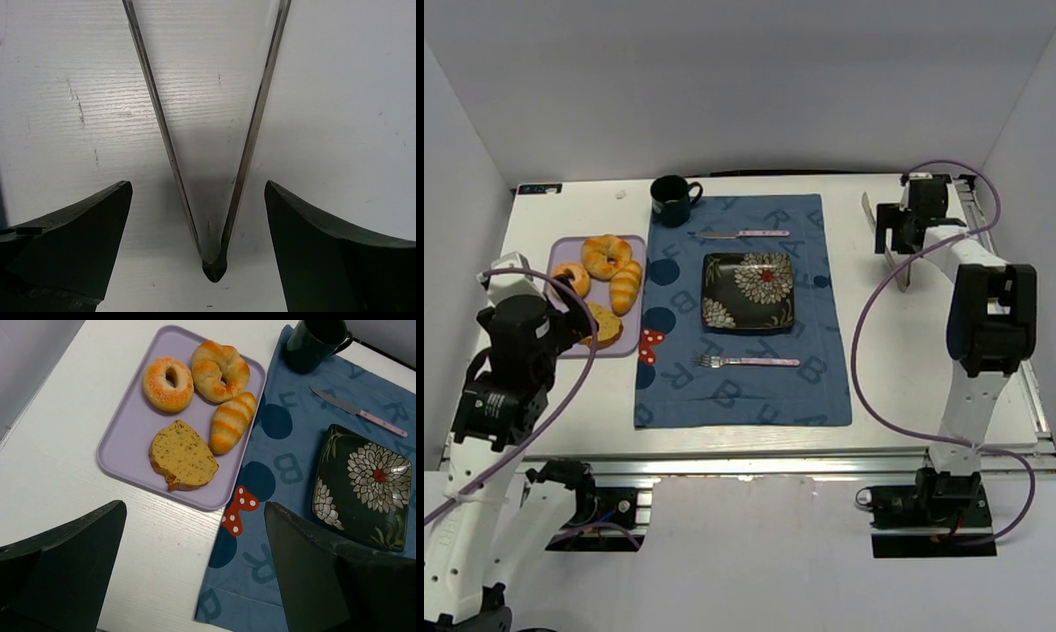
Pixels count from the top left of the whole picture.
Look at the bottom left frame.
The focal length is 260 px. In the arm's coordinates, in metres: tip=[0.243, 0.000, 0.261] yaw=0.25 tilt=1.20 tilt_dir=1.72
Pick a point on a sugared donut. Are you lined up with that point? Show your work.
Sugared donut: pixel (168, 383)
Where the gripper would land, going straight down: (158, 538)
Error right in the image ~ 0.002 m
Error up in the image ~ 0.260 m
Image right, in the arm's axes = (cos(yaw), sin(yaw)) = (cos(0.25), sin(0.25)) = (0.969, 0.247)
Image up, in the arm's axes = (-sin(yaw), cos(yaw)) = (-0.247, 0.969)
Move = error right * image right + error up * image up = 0.002 * (0.969, 0.247) + 0.260 * (-0.247, 0.969) = (-0.062, 0.252) m
New position = tip + move = (0.243, 0.000) + (-0.062, 0.252) = (0.181, 0.252) m
Distance to move = sqrt((-0.062)**2 + 0.252**2) = 0.260 m
Lined up (within 0.02 m)? 0.260 >= 0.02, so no
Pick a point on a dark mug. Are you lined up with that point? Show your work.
Dark mug: pixel (315, 343)
Where the gripper would land, going straight down: (158, 538)
Error right in the image ~ 0.252 m
Error up in the image ~ 0.338 m
Image right, in the arm's axes = (cos(yaw), sin(yaw)) = (cos(0.25), sin(0.25)) = (0.969, 0.247)
Image up, in the arm's axes = (-sin(yaw), cos(yaw)) = (-0.247, 0.969)
Move = error right * image right + error up * image up = 0.252 * (0.969, 0.247) + 0.338 * (-0.247, 0.969) = (0.161, 0.390) m
New position = tip + move = (0.243, 0.000) + (0.161, 0.390) = (0.404, 0.390) m
Distance to move = sqrt(0.161**2 + 0.390**2) = 0.422 m
Lined up (within 0.02 m)? 0.422 >= 0.02, so no
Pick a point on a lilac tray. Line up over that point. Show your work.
Lilac tray: pixel (127, 443)
Where the gripper would land, going straight down: (158, 538)
Error right in the image ~ -0.057 m
Error up in the image ~ 0.146 m
Image right, in the arm's axes = (cos(yaw), sin(yaw)) = (cos(0.25), sin(0.25)) = (0.969, 0.247)
Image up, in the arm's axes = (-sin(yaw), cos(yaw)) = (-0.247, 0.969)
Move = error right * image right + error up * image up = -0.057 * (0.969, 0.247) + 0.146 * (-0.247, 0.969) = (-0.091, 0.127) m
New position = tip + move = (0.243, 0.000) + (-0.091, 0.127) = (0.152, 0.127) m
Distance to move = sqrt((-0.091)**2 + 0.127**2) = 0.156 m
Lined up before the move (within 0.02 m)? 0.156 >= 0.02, so no
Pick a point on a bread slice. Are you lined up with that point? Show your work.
Bread slice: pixel (183, 454)
Where the gripper would land, going straight down: (158, 538)
Error right in the image ~ 0.030 m
Error up in the image ~ 0.126 m
Image right, in the arm's axes = (cos(yaw), sin(yaw)) = (cos(0.25), sin(0.25)) = (0.969, 0.247)
Image up, in the arm's axes = (-sin(yaw), cos(yaw)) = (-0.247, 0.969)
Move = error right * image right + error up * image up = 0.030 * (0.969, 0.247) + 0.126 * (-0.247, 0.969) = (-0.002, 0.130) m
New position = tip + move = (0.243, 0.000) + (-0.002, 0.130) = (0.241, 0.130) m
Distance to move = sqrt((-0.002)**2 + 0.130**2) = 0.130 m
Lined up (within 0.02 m)? 0.130 >= 0.02, so no
